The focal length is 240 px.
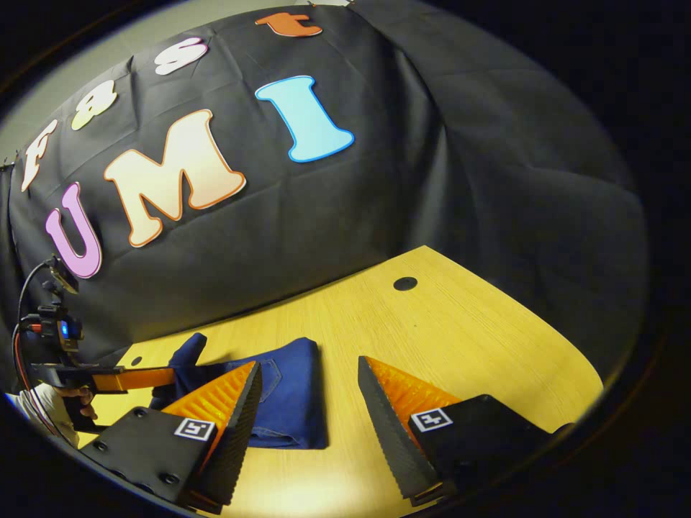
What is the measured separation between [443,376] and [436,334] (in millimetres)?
94

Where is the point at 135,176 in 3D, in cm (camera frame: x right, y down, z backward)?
(-52.9, -25.8, -36.9)

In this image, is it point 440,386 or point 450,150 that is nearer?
point 440,386

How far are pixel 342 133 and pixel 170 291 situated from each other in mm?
668

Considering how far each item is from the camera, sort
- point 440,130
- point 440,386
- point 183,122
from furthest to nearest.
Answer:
point 440,130 > point 183,122 > point 440,386

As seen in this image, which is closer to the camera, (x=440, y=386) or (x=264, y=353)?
(x=440, y=386)

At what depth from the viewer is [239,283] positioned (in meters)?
0.56

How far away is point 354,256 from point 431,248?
251 mm

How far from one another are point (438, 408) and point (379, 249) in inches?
22.39

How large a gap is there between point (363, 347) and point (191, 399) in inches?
13.18

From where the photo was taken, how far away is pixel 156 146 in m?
0.37

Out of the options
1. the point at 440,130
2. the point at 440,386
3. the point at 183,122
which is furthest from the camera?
the point at 440,130

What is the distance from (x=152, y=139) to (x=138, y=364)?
79.1cm

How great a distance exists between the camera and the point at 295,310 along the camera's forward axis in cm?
55.6

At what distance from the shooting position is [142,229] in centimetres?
41.2

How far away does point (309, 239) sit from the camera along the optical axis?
562 mm

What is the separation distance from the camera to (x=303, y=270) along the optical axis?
1.939ft

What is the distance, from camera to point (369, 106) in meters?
0.48

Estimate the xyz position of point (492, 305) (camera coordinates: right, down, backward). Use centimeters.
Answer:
(27.3, 9.0, -34.7)

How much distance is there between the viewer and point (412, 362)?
308 millimetres

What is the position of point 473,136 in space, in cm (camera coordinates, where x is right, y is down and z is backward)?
(41.6, -42.1, -52.8)

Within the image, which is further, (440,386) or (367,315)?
(367,315)

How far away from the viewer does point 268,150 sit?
47.8 cm
